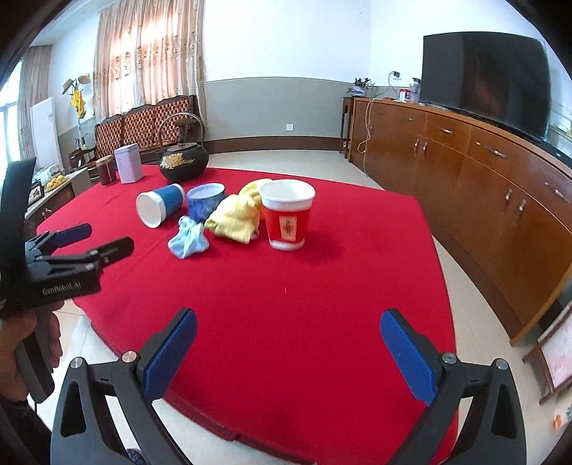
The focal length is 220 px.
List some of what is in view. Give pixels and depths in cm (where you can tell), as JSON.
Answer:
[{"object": "upright blue cup", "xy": [206, 201], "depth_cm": 33.4}, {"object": "tipped blue paper cup", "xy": [160, 208], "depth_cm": 33.2}, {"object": "yellow cloth", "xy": [238, 216], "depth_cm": 30.3}, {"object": "red paper cup", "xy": [287, 219], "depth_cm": 27.2}, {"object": "long wooden sideboard", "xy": [483, 200]}, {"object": "crumpled light-blue mask", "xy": [188, 241], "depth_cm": 28.2}]

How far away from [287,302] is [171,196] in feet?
0.978

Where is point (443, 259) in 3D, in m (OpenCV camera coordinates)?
(0.853, 0.071, 0.989)

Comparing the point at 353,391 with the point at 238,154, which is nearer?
the point at 353,391

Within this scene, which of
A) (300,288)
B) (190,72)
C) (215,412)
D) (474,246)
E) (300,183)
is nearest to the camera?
(215,412)

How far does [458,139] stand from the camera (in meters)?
0.802

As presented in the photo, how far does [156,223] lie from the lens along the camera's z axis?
0.348 meters

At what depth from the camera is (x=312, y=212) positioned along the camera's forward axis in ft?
1.290

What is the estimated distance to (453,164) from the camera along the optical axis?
2.908 ft

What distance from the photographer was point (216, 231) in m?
0.314

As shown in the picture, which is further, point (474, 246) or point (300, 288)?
point (474, 246)

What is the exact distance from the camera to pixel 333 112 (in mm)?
2355

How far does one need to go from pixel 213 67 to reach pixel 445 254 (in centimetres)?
293.9

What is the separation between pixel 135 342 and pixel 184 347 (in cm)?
15.4

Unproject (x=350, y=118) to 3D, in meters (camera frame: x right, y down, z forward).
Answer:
(0.681, -1.434, 2.077)

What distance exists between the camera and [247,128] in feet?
7.863

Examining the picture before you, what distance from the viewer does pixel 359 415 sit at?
13.2 centimetres

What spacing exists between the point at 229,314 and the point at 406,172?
155.2 cm
